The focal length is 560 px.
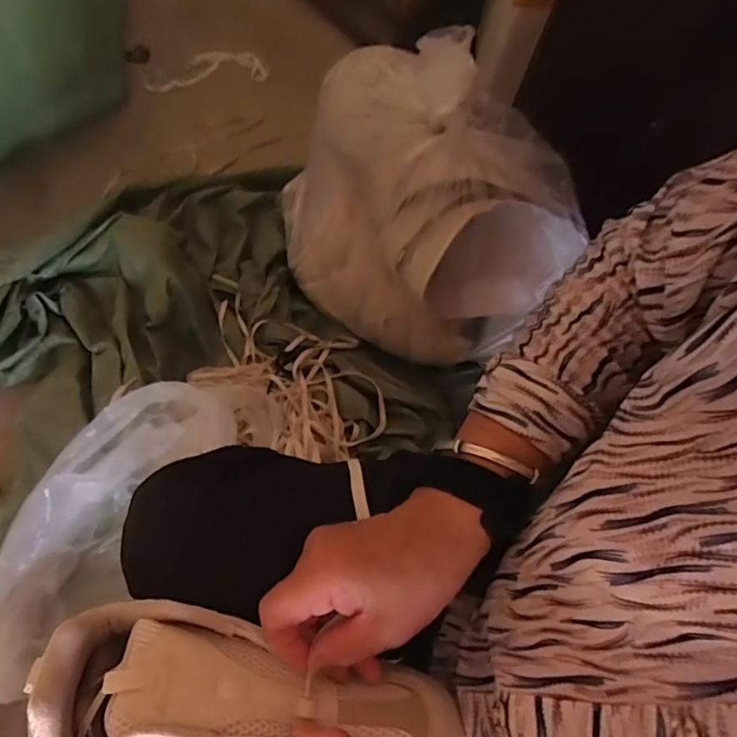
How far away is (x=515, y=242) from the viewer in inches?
32.06

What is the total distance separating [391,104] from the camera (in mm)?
827

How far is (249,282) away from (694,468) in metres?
0.79

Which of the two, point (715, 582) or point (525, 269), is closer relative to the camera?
point (715, 582)

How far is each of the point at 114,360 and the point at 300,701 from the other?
0.63m

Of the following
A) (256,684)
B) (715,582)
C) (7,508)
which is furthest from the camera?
(7,508)

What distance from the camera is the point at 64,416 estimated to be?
2.428 feet

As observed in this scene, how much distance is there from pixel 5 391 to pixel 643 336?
876mm

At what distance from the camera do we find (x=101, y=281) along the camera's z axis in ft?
2.96

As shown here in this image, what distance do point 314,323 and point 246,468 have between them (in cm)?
56.8

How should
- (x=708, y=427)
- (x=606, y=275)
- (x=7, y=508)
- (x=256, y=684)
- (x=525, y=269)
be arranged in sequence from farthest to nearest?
1. (x=525, y=269)
2. (x=7, y=508)
3. (x=606, y=275)
4. (x=256, y=684)
5. (x=708, y=427)

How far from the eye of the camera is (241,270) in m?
1.00

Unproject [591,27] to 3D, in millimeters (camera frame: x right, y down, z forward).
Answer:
(352, -563, 1081)

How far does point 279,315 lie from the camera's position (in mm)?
918

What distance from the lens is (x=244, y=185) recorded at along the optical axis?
112.9 centimetres

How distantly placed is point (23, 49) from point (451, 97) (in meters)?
0.74

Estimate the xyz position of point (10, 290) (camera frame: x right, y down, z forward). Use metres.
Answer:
(-0.557, -0.119, 0.788)

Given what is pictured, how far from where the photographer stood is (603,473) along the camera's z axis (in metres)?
0.27

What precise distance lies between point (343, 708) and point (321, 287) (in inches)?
26.38

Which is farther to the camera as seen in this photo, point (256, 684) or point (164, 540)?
point (164, 540)

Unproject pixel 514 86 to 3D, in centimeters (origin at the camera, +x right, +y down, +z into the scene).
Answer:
(29.3, -60.1, 135.4)

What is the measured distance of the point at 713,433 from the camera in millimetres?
247

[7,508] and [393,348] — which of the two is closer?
[7,508]
